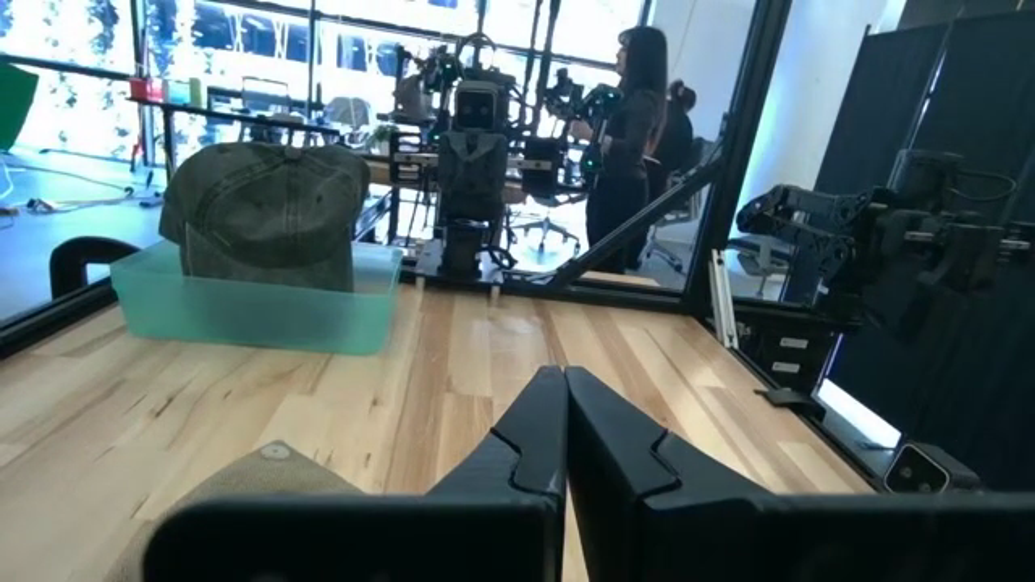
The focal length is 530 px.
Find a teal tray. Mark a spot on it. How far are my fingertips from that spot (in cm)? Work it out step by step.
Where the fingertips would meet: pixel (569, 387), depth ≈ 11.0 cm
Teal tray: pixel (259, 307), depth ≈ 49.3 cm
Forward = object depth - fingertip depth = 49.3 - 11.0 = 38.3 cm
Right of the fingertips ≈ -25.7 cm
Down from the fingertips ≈ -0.8 cm
Total distance = sqrt(forward^2 + right^2 + down^2) = sqrt(38.3^2 + (-25.7)^2 + (-0.8)^2) = 46.1 cm
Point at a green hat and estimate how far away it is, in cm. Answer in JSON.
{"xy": [266, 210], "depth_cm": 53.2}
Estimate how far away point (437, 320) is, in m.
0.64
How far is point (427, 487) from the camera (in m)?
0.36
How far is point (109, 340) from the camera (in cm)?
47.7
